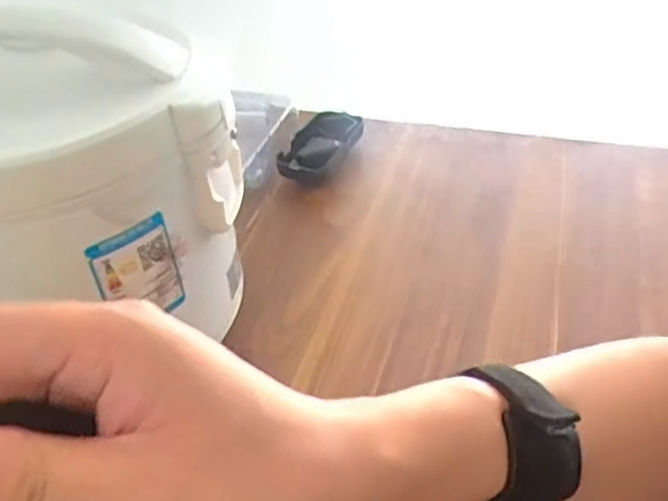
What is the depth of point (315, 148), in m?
0.69
